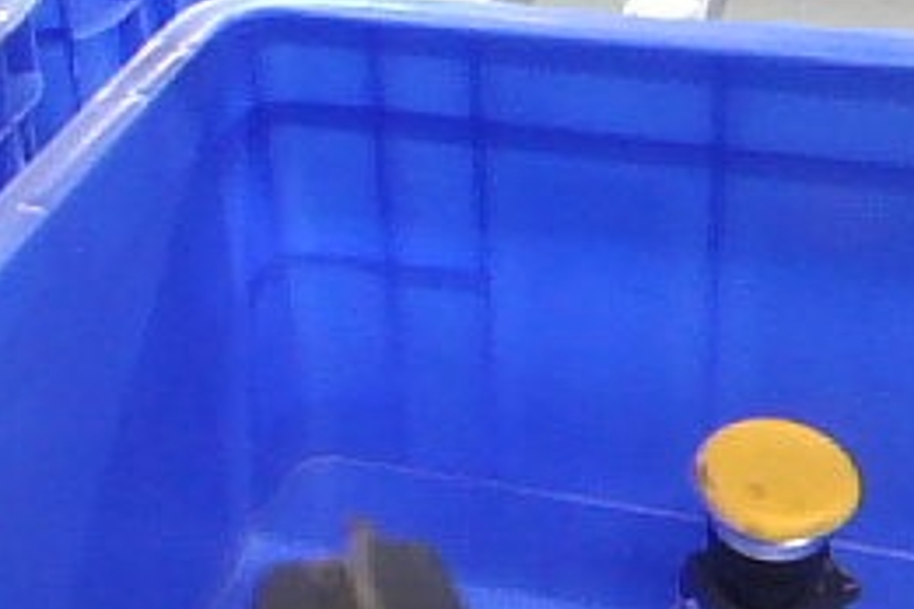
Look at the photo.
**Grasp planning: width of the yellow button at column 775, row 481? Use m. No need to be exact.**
Around 0.04m across.

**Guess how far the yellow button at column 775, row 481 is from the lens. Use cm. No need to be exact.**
I'd say 40cm.

